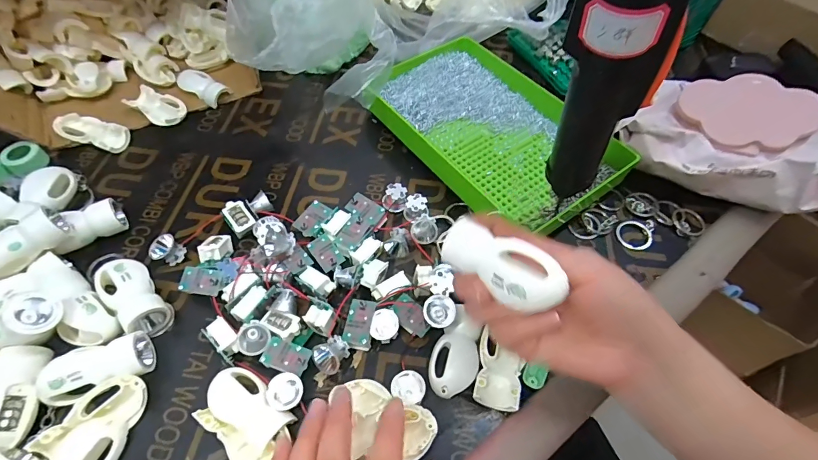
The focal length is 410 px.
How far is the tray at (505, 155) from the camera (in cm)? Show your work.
Edges: (394, 67), (592, 205)
Actual span ~ 24.2 cm
Span in the image = sqrt((592 - 394)**2 + (205 - 67)**2) = 241 px
Depth = focal length * actual span / span in the image = 410 * 24.2 / 241 = 41.2 cm
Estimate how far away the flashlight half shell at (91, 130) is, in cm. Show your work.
Edges: (53, 120), (129, 143)
Actual span ~ 8.1 cm
Span in the image = sqrt((129 - 53)**2 + (143 - 120)**2) = 79 px
Depth = focal length * actual span / span in the image = 410 * 8.1 / 79 = 42.0 cm
